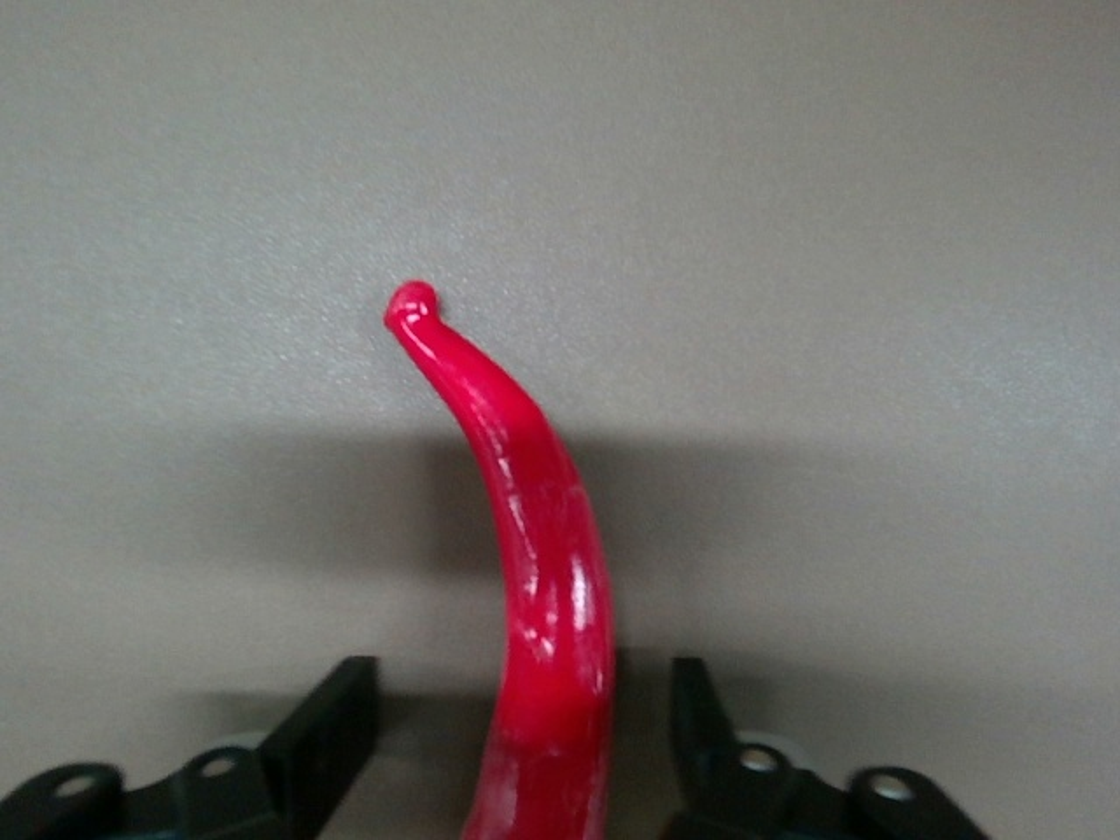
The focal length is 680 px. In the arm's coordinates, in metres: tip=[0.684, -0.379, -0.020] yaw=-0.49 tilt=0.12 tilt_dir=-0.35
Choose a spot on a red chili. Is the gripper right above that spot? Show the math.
Red chili: pixel (534, 545)
Going straight down, the gripper lands at: (522, 684)
Gap right in the image ≈ 0.001 m
Gap up in the image ≈ 0.043 m
Image right, in the arm's axes = (cos(yaw), sin(yaw)) = (cos(-0.49), sin(-0.49)) = (0.882, -0.471)
Image up, in the arm's axes = (-sin(yaw), cos(yaw)) = (0.471, 0.882)
Move = gap right × image right + gap up × image up = 0.001 × (0.882, -0.471) + 0.043 × (0.471, 0.882) = (0.021, 0.037) m
New position = tip + move = (0.684, -0.379) + (0.021, 0.037) = (0.705, -0.342) m
Distance to move = √(0.021² + 0.037²) = 0.043 m
Lined up (within 0.02 m)? 0.043 ≥ 0.02, so no
